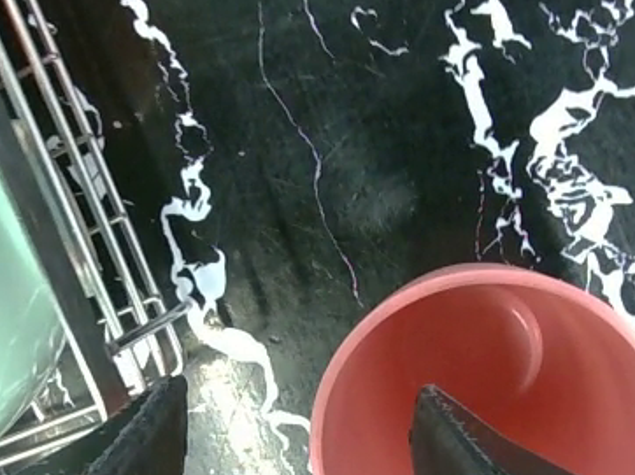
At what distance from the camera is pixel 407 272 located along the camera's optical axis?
0.249m

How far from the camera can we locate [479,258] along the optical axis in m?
0.245

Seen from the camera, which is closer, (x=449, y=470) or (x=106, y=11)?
(x=449, y=470)

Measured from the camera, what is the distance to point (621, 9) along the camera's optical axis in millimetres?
232

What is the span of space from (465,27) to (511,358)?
114mm

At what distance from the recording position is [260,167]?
0.842 feet

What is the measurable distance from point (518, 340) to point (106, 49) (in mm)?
185

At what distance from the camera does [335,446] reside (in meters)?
0.157

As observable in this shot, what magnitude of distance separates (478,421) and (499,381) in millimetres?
128

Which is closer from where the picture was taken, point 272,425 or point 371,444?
point 371,444

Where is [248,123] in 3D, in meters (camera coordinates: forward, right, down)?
(0.256, -0.025, -0.041)

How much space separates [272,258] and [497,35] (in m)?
0.109

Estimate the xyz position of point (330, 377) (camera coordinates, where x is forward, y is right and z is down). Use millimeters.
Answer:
(146, 3, 30)

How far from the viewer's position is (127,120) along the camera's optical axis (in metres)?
0.264

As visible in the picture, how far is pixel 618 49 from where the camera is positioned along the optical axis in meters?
0.233

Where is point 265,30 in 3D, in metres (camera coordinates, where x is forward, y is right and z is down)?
(0.253, -0.019, -0.073)

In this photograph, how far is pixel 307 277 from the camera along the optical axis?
256mm

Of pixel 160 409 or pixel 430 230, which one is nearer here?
pixel 160 409

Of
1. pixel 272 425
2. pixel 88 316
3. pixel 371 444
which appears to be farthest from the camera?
pixel 272 425

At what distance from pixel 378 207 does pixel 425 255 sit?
24 millimetres

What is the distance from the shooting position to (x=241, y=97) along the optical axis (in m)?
0.256

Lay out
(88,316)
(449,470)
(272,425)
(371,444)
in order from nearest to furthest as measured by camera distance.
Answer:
(449,470), (88,316), (371,444), (272,425)

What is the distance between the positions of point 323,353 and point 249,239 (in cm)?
5.1
